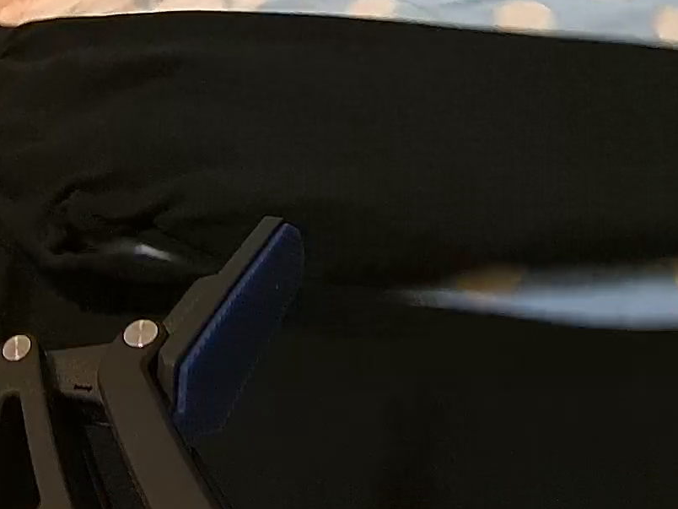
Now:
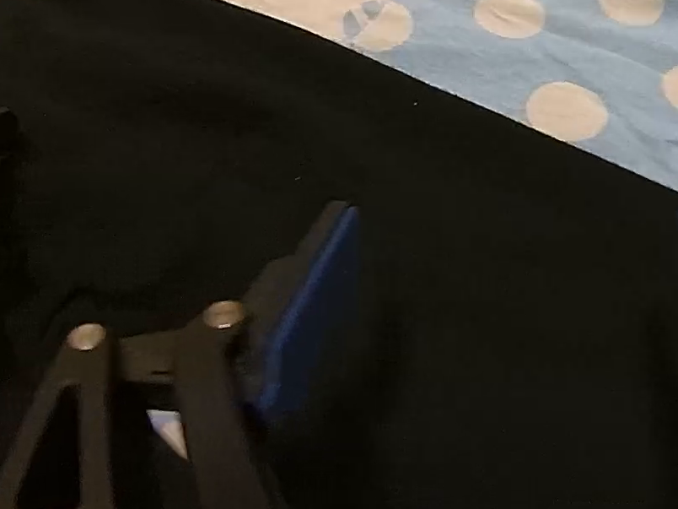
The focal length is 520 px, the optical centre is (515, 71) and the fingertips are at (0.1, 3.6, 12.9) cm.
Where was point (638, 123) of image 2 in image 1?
[419, 2]
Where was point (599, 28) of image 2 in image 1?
out of view
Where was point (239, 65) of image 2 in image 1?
[162, 42]
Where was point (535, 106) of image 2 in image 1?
[351, 10]
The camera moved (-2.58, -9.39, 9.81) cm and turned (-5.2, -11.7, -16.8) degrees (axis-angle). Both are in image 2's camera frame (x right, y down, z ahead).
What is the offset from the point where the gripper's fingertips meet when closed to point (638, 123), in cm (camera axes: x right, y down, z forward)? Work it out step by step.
Same point in image 1: (419, 2)
Lens distortion: small
Without the rotation = (419, 2) rotated by (5.2, 11.7, 16.8) degrees = (555, -55)
Shift in y = -55 - 123 = -178 px
Pixels from centre = -55 - 71 = -126 px
Depth = (focal length × move down - pixels from centre × move ahead) / shift = (520 × (-9.39) - (-126) × 9.81) / (-178) = (-4882.8 - (-1236.06)) / (-178) = -3646.74 / (-178) = 20.5 cm
Right of the camera = (x - centre x) × depth / focal length = (638 - 515) × 20.5 / 520 = 4.8 cm
Down from the camera = (y - centre y) × depth / focal length = (123 - 71) × 20.5 / 520 = 2.0 cm
Offset = (right, down, depth) - fingertips = (4.8, 2.0, 20.5) - (0.1, 3.6, 12.9) = (4.7, -1.6, 7.6) cm
If I closed now, would that point be between the fingertips? no
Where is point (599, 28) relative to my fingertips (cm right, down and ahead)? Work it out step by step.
Same point in image 1: out of view, so can't triangulate
Estimated depth ≈ 23.0 cm
Right of the camera = (x - centre x) × depth / focal length = (599 - 515) × 23.0 / 520 = 3.7 cm
Down from the camera = (y - centre y) × depth / focal length = (28 - 71) × 23.0 / 520 = -1.9 cm
Offset = (right, down, depth) - fingertips = (3.7, -1.9, 23.0) - (0.1, 3.6, 12.9) = (3.6, -5.5, 10.1) cm
If I closed now, would that point be between the fingertips? no
